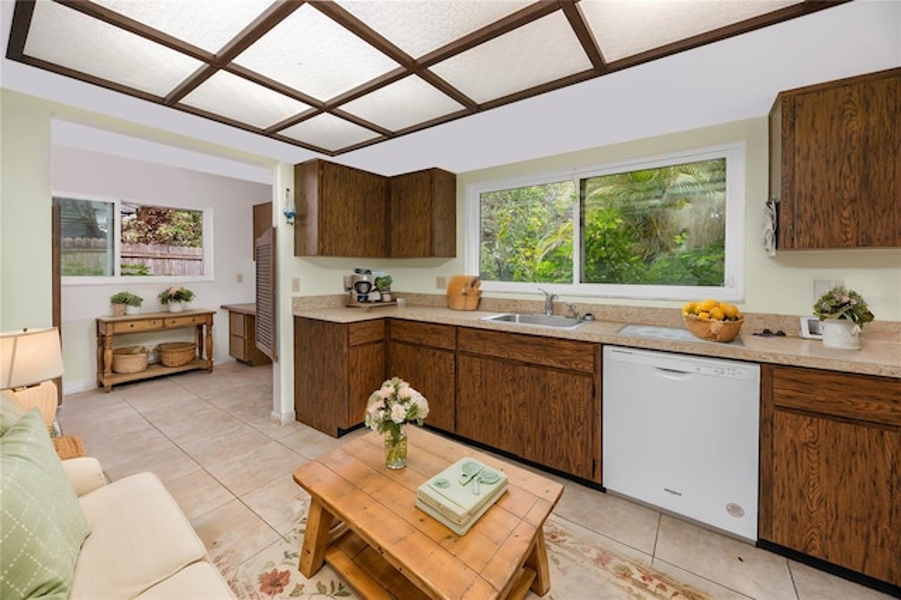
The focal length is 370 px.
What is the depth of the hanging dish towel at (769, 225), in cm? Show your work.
Opposite edges: (771, 200), (769, 256)
Real size ≈ 31.2 cm
Apparent size = √((771 - 769)² + (256 - 200)²) = 56 px
Distance = focal length · real size / apparent size = 370 · 31.2 / 56 = 206.1 cm
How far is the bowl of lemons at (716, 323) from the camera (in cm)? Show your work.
Opposite edges: (681, 311), (743, 323)
Real size ≈ 33.3 cm
Apparent size = √((743 - 681)² + (323 - 311)²) = 63 px
Distance = focal length · real size / apparent size = 370 · 33.3 / 63 = 195.6 cm
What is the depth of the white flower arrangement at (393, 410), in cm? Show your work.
Opposite edges: (365, 408), (429, 408)
Real size ≈ 26.9 cm
Apparent size = 429 - 365 = 64 px
Distance = focal length · real size / apparent size = 370 · 26.9 / 64 = 155.5 cm
